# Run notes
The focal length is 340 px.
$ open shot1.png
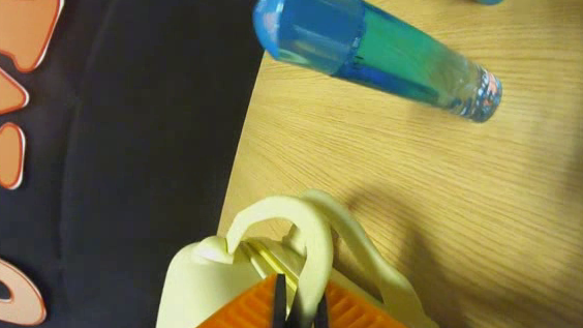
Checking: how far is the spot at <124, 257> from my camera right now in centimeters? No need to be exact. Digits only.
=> 62
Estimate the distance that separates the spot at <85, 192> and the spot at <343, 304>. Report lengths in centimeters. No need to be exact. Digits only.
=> 61
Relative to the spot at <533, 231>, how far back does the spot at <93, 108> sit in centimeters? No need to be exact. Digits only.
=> 37
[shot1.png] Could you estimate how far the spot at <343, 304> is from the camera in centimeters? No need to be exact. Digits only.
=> 11
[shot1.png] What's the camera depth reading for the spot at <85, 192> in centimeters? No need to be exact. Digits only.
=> 55
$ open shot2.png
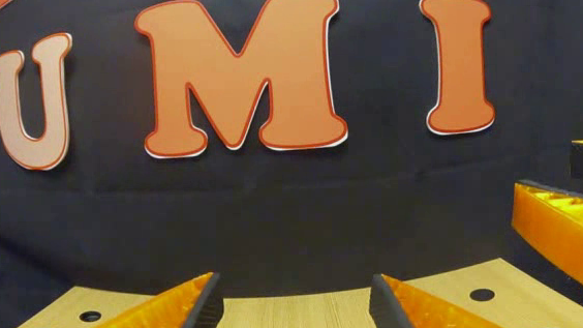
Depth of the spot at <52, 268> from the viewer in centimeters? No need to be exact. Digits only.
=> 64
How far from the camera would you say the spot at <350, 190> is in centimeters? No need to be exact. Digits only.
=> 58
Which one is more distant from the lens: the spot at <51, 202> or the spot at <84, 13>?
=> spot at <51, 202>
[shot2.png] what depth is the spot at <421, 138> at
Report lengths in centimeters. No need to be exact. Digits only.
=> 56
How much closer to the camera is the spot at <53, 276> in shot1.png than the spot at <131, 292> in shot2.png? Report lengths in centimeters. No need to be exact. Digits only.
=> 12
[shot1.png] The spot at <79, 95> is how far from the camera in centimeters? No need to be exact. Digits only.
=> 51
